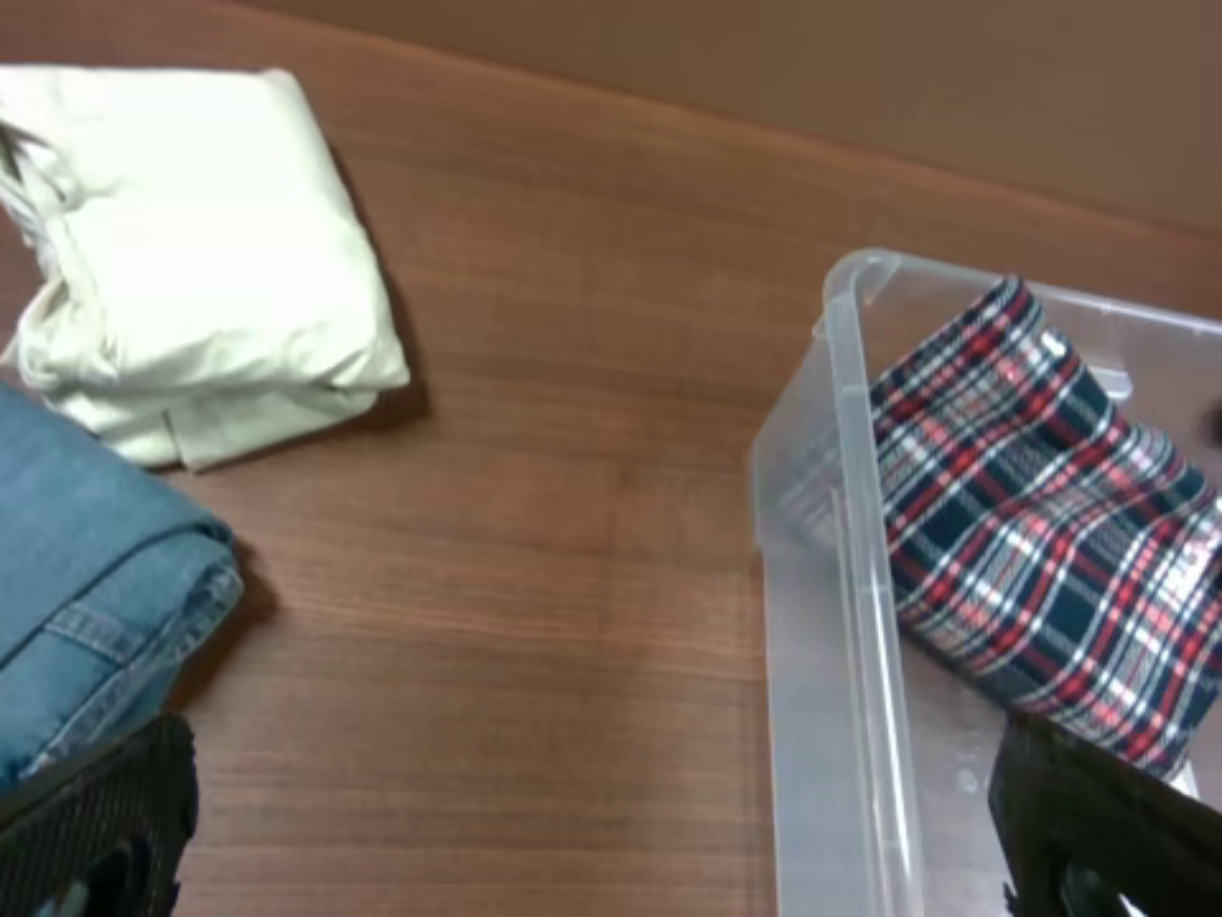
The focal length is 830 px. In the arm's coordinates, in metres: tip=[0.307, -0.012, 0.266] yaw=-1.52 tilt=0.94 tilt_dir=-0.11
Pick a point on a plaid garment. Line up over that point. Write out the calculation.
Plaid garment: pixel (1057, 533)
Spot straight below the gripper: (450, 841)
Error right in the picture ~ 0.262 m
Error up in the picture ~ 0.130 m
Picture right, in the arm's axes = (cos(yaw), sin(yaw)) = (cos(-1.52), sin(-1.52)) = (0.051, -0.999)
Picture up, in the arm's axes = (-sin(yaw), cos(yaw)) = (0.999, 0.051)
Move = error right * picture right + error up * picture up = 0.262 * (0.051, -0.999) + 0.130 * (0.999, 0.051) = (0.143, -0.255) m
Target = tip + move = (0.307, -0.012) + (0.143, -0.255) = (0.450, -0.267) m
Distance to move = sqrt(0.143**2 + (-0.255)**2) = 0.292 m
Already lined up (within 0.02 m)? 0.292 >= 0.02, so no
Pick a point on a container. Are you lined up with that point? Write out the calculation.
Container: pixel (808, 510)
Spot straight below the gripper: (450, 841)
Error right in the picture ~ 0.136 m
Error up in the picture ~ 0.128 m
Picture right, in the arm's axes = (cos(yaw), sin(yaw)) = (cos(-1.52), sin(-1.52)) = (0.051, -0.999)
Picture up, in the arm's axes = (-sin(yaw), cos(yaw)) = (0.999, 0.051)
Move = error right * picture right + error up * picture up = 0.136 * (0.051, -0.999) + 0.128 * (0.999, 0.051) = (0.135, -0.129) m
Target = tip + move = (0.307, -0.012) + (0.135, -0.129) = (0.442, -0.141) m
Distance to move = sqrt(0.135**2 + (-0.129)**2) = 0.187 m
Lined up (within 0.02 m)? 0.187 >= 0.02, so no
